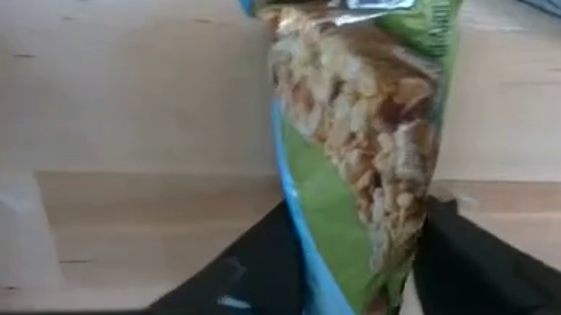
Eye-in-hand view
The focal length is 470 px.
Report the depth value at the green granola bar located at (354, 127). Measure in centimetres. 7.6
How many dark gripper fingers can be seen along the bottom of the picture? There are two dark gripper fingers.
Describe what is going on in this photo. A granola bar in a green and blue wrapper, with a picture of the bar on it, is between the black fingers of a gripper. Behind it is a pale wooden surface, and a bit of something bluish-grey shows in the top right corner.
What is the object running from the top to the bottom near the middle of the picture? A wrapped granola bar
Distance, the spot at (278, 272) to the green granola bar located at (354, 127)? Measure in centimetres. 2.6
